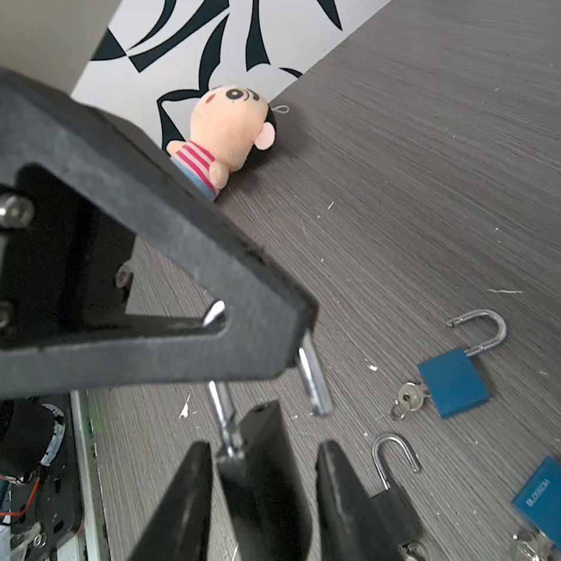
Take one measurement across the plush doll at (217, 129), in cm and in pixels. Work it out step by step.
Real span ≈ 9.0 cm
Endpoints: (196, 106), (245, 159)
Apparent span = √((245 − 196)² + (159 − 106)²) = 72 px
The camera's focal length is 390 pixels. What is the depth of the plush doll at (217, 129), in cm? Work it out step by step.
Depth = focal length × real span ÷ apparent span = 390 × 9.0 ÷ 72 = 48.8 cm
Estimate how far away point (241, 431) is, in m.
0.090
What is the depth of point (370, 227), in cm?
39.9
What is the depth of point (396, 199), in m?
0.406
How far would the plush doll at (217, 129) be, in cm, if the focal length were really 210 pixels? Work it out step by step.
Depth = focal length × real span ÷ apparent span = 210 × 9.0 ÷ 72 = 26.2 cm
